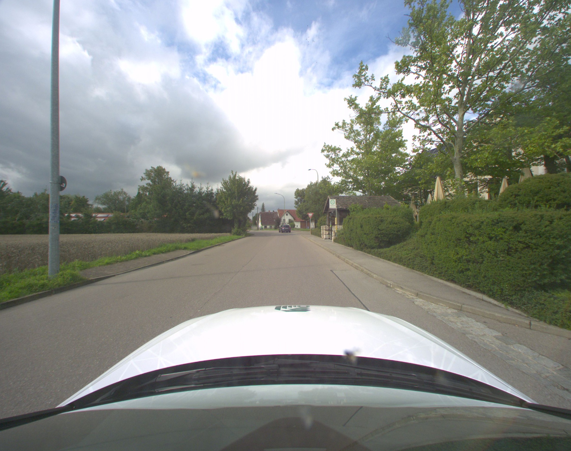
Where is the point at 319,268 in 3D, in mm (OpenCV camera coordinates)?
(1041, 1516, 7367)

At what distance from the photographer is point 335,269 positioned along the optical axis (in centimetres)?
720

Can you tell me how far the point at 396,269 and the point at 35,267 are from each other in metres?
10.8

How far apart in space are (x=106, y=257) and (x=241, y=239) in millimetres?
16719

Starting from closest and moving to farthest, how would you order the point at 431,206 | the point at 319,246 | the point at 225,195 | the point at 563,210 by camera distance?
1. the point at 563,210
2. the point at 431,206
3. the point at 319,246
4. the point at 225,195

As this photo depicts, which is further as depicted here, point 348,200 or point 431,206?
point 348,200

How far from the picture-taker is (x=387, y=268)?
6.65 metres

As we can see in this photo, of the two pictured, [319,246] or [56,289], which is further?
[319,246]

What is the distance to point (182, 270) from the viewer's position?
753cm

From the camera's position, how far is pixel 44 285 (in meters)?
5.15

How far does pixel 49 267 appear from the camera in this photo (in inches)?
245

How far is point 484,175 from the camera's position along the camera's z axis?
11432mm

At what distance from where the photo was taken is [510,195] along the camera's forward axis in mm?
4603

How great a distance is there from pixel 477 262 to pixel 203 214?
3568cm

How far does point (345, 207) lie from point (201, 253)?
1052 cm

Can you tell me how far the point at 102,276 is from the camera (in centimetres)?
660

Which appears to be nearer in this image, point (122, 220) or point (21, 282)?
point (21, 282)

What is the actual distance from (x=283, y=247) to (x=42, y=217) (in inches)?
1526

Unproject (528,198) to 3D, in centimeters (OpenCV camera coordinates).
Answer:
(473, -50, 423)

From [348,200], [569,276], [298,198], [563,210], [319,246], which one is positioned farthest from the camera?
[298,198]

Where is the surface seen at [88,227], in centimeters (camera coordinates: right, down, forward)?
(-2979, 52, 3166)

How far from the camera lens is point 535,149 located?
779 cm

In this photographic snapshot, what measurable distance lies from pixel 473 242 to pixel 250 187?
3029 cm
